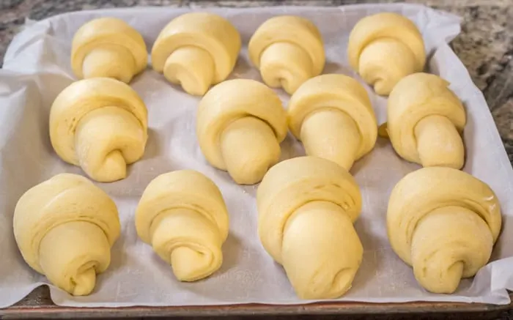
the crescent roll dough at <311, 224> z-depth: 53.6 cm.
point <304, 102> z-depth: 63.4 cm.
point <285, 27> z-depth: 69.3 cm.
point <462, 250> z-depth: 52.7 cm.
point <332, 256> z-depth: 52.5 cm.
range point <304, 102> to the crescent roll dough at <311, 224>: 12.4 cm.
